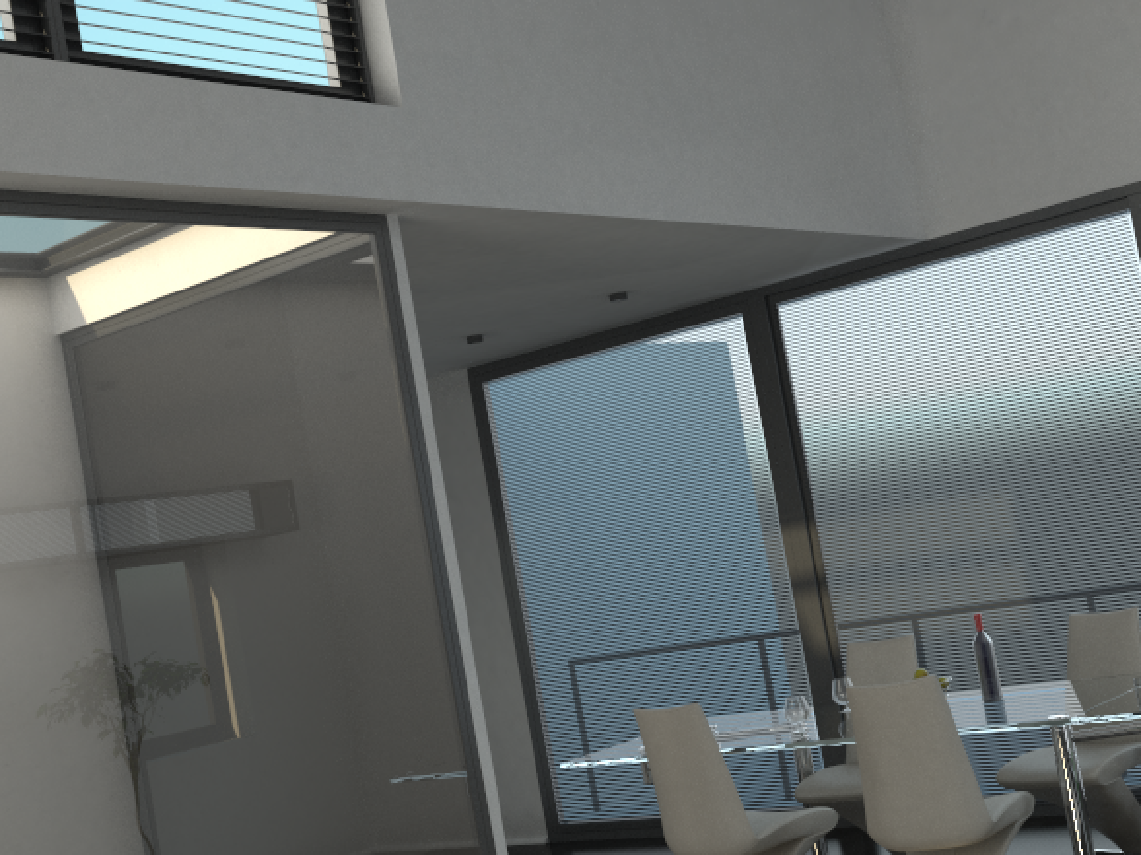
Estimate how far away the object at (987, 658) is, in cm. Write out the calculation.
Edges: (978, 612), (994, 703)
Physical size ≈ 34.4 cm
Apparent size = √((994 - 978)² + (703 - 612)²) = 92 px
Focal length ≈ 1720 px
Depth = focal length × physical size / apparent size = 1720 × 34.4 / 92 = 643.1 cm
